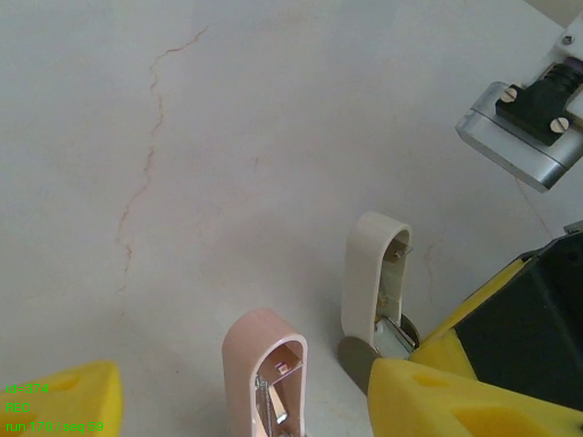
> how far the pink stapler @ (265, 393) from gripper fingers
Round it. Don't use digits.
Five centimetres
